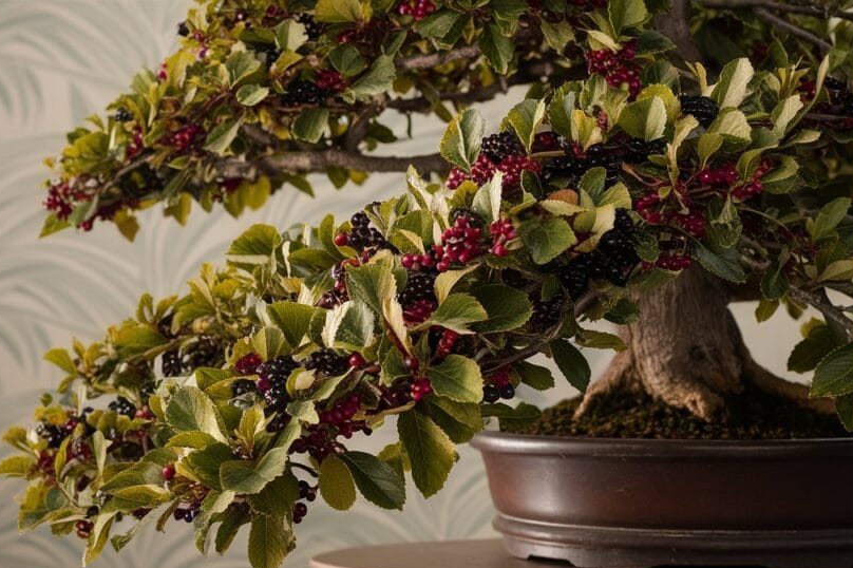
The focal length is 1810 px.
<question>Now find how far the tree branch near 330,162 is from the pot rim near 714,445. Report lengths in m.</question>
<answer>0.41 m</answer>
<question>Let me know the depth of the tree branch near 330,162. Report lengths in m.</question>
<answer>1.55 m</answer>
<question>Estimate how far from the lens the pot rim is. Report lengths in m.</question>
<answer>1.39 m</answer>
